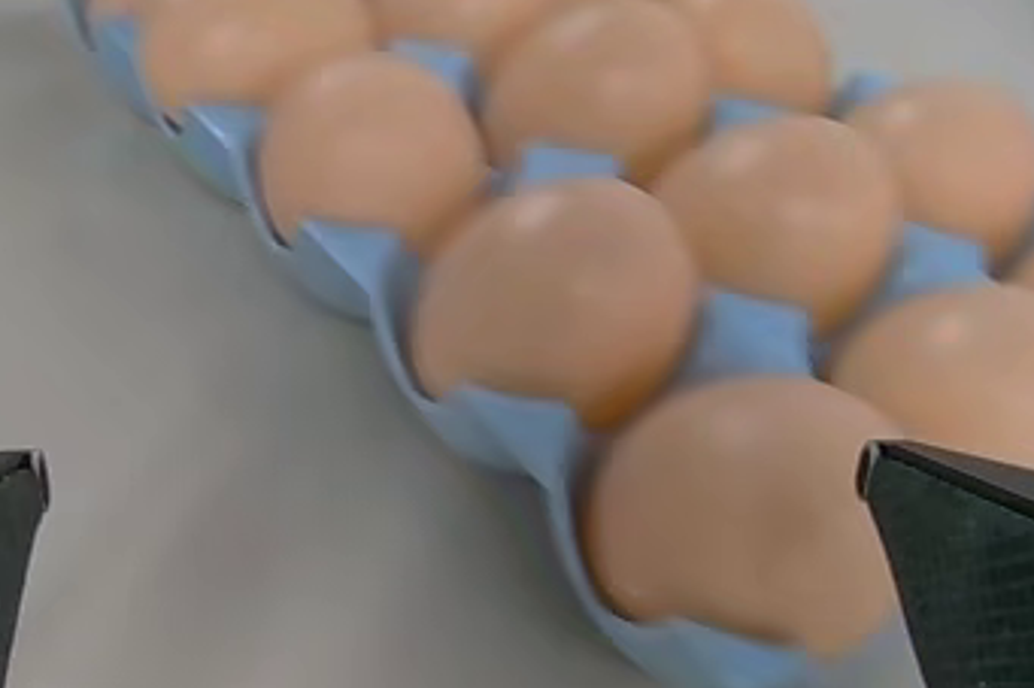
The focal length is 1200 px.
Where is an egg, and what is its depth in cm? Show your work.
Location: (556, 298)
Edges: (428, 271), (693, 321)
Apparent size = sqrt((693 - 428)^2 + (321 - 271)^2) = 270 px
Physical size: about 4.3 cm
Distance = focal length * physical size / apparent size = 1200 * 4.3 / 270 = 19.1 cm
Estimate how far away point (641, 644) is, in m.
0.162
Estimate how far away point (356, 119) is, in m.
0.211
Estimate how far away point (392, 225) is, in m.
0.208
